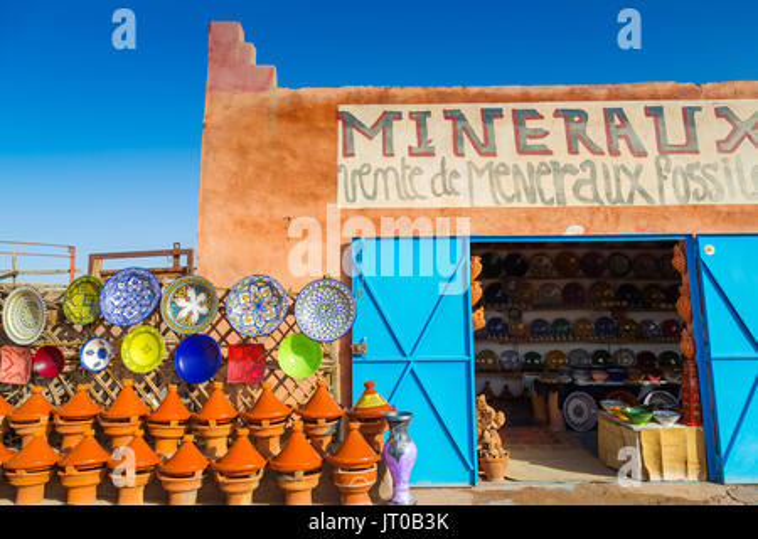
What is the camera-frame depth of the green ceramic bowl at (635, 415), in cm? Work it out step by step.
Edge pixels: (622, 412), (652, 413)
Actual size parallel to the image plane ≈ 34.0 cm
Apparent size = √((652 − 622)² + (413 − 412)²) = 30 px
Focal length ≈ 480 px
Distance = focal length × actual size / apparent size = 480 × 34.0 / 30 = 544.0 cm
